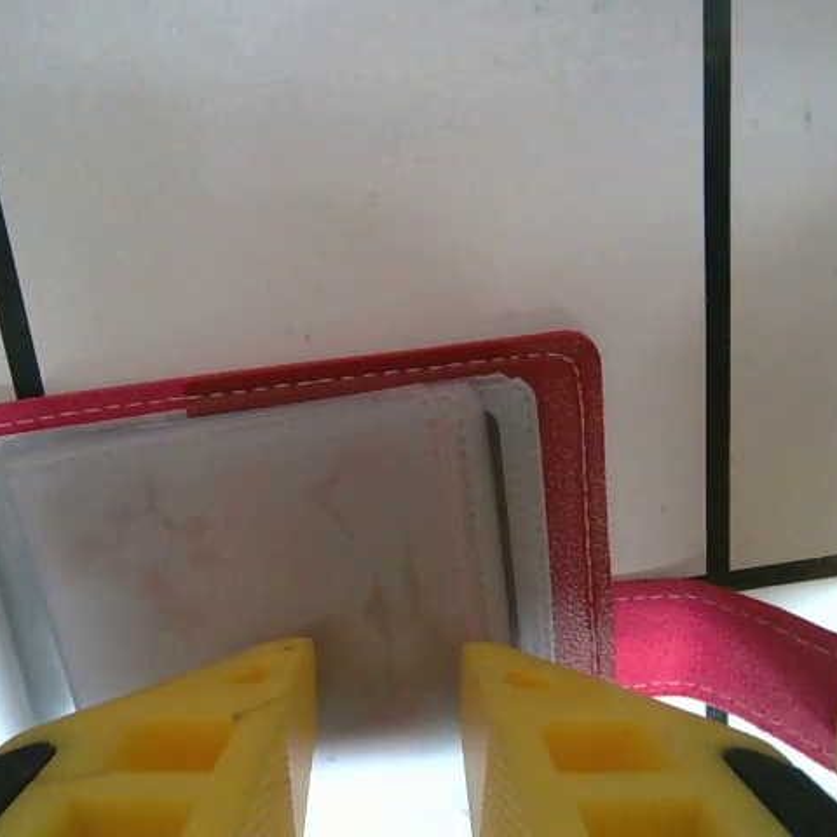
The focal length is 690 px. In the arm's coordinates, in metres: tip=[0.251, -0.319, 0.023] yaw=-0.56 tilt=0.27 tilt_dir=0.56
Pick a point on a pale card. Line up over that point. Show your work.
Pale card: pixel (244, 543)
Where the gripper would land: (387, 667)
Error right in the picture ≈ -0.019 m
Error up in the picture ≈ 0.019 m
Picture right, in the arm's axes = (cos(yaw), sin(yaw)) = (cos(-0.56), sin(-0.56)) = (0.847, -0.531)
Picture up, in the arm's axes = (-sin(yaw), cos(yaw)) = (0.531, 0.847)
Move = error right × picture right + error up × picture up = -0.019 × (0.847, -0.531) + 0.019 × (0.531, 0.847) = (-0.006, 0.026) m
Target = tip + move = (0.251, -0.319) + (-0.006, 0.026) = (0.245, -0.293) m
Distance to move = √((-0.006)² + 0.026²) = 0.027 m
Lined up already (within 0.02 m)? 0.027 ≥ 0.02, so no
